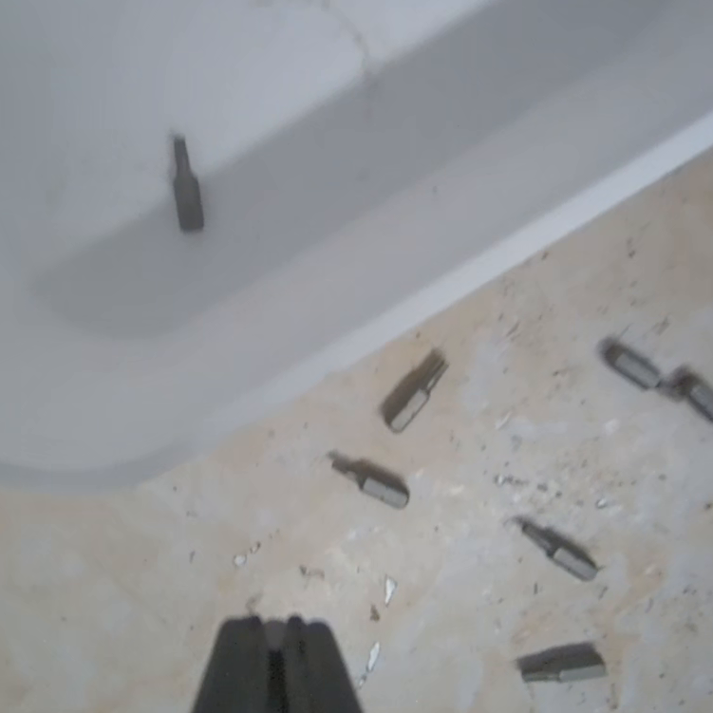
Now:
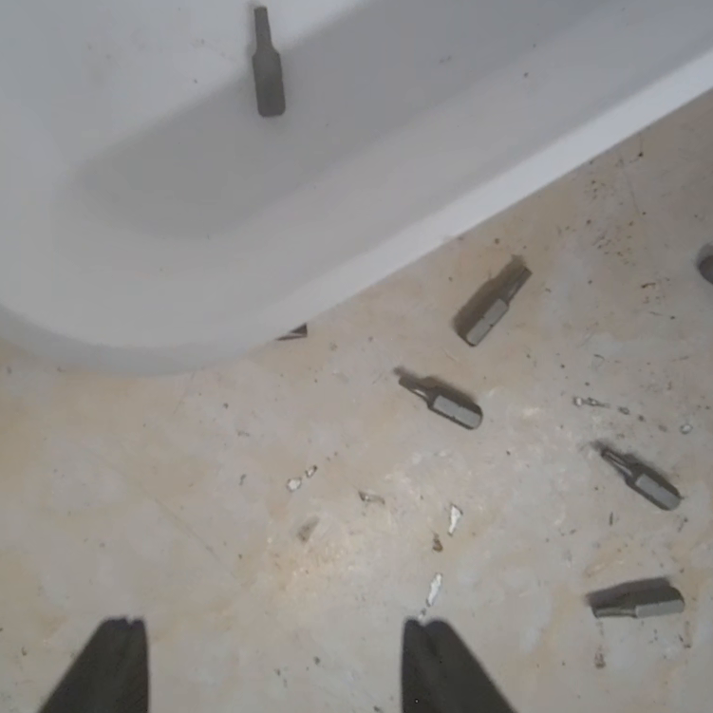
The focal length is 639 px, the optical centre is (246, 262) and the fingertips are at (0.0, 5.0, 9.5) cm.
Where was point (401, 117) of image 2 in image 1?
[319, 229]
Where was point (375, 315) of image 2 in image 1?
[308, 404]
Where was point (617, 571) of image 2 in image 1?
[543, 638]
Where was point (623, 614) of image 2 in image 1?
[549, 679]
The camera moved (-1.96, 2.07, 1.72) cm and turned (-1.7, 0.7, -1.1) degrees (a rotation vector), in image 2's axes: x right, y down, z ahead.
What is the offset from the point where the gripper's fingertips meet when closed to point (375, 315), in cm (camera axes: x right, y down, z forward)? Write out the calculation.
Same point in image 1: (308, 404)
Lens distortion: small
Corrected for the turn = (308, 404) rotated by (1.7, -0.7, 1.1) degrees = (297, 385)
Disparity in x = 297 - 375 = -78 px
Pixels from centre = 297 - 246 = 51 px
Depth = (focal length * move right - pixels from centre * move ahead) / disparity = (639 * (-1.96) - 51 * 1.72) / (-78) = (-1252.44 - 87.72) / (-78) = -1340.16 / (-78) = 17.2 cm
Right of the camera = (x - centre x) * depth / focal length = (375 - 246) * 17.2 / 639 = 3.5 cm
Down from the camera = (y - centre y) * depth / focal length = (315 - 262) * 17.2 / 639 = 1.4 cm
From the fingertips = (right, down, depth) - fingertips = (3.5, 1.4, 17.2) - (0.0, 5.0, 9.5) = (3.5, -3.6, 7.7) cm
Between the fingers? no
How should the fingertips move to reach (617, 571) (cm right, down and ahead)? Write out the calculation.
Same point in image 1: (543, 638)
Lens distortion: small
Corrected for the turn = (543, 638) rotated by (1.7, -0.7, 1.1) degrees = (522, 616)
Disparity in x = 522 - 617 = -95 px
Pixels from centre = 522 - 246 = 276 px
Depth = (focal length * move right - pixels from centre * move ahead) / disparity = (639 * (-1.96) - 276 * 1.72) / (-95) = (-1252.44 - 474.72) / (-95) = -1727.16 / (-95) = 18.2 cm
Right of the camera ≈ 10.6 cm
Down from the camera ≈ 8.2 cm
From the fingertips = (right, down, depth) - fingertips = (10.6, 8.2, 18.2) - (0.0, 5.0, 9.5) = (10.6, 3.2, 8.7) cm
Between the fingers? no
